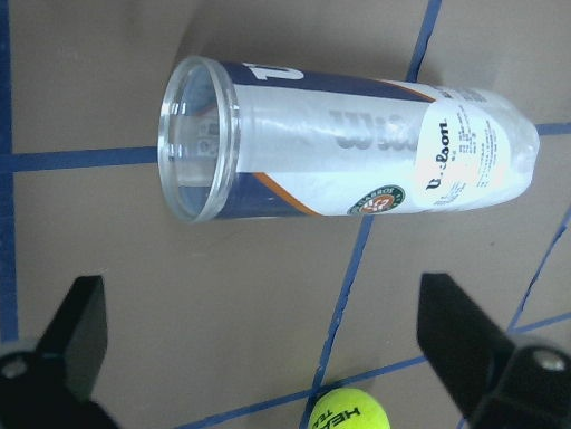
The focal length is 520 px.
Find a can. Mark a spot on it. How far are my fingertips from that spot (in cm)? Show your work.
Where the fingertips would meet: at (260, 286), depth ~ 15.9 cm
Can: at (348, 155), depth ~ 23.7 cm
Forward = object depth - fingertip depth = 23.7 - 15.9 = 7.8 cm
Right of the fingertips ~ 4.5 cm
Down from the fingertips ~ -4.0 cm
Total distance = sqrt(forward**2 + right**2 + down**2) = sqrt(7.8**2 + 4.5**2 + (-4.0)**2) = 9.9 cm
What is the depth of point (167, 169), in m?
0.264
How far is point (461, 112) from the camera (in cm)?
27.5
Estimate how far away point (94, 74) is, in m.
0.248
